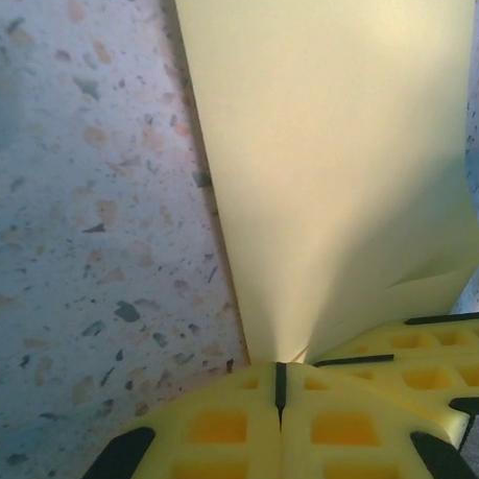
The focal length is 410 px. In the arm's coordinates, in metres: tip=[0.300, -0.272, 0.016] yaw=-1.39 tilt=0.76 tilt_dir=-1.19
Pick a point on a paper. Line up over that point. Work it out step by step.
Paper: pixel (329, 142)
Going straight down, the gripper lands at: (264, 371)
Offset right in the image ≈ 0.019 m
Offset up in the image ≈ 0.052 m
Image right, in the arm's axes = (cos(yaw), sin(yaw)) = (cos(-1.39), sin(-1.39)) = (0.180, -0.984)
Image up, in the arm's axes = (-sin(yaw), cos(yaw)) = (0.984, 0.180)
Move = offset right · image right + offset up · image up = 0.019 · (0.180, -0.984) + 0.052 · (0.984, 0.180) = (0.055, -0.009) m
New position = tip + move = (0.300, -0.272) + (0.055, -0.009) = (0.355, -0.281) m
Length of the move = √(0.055² + (-0.009)²) = 0.056 m
Lined up before moving (within 0.02 m)? 0.056 ≥ 0.02, so no
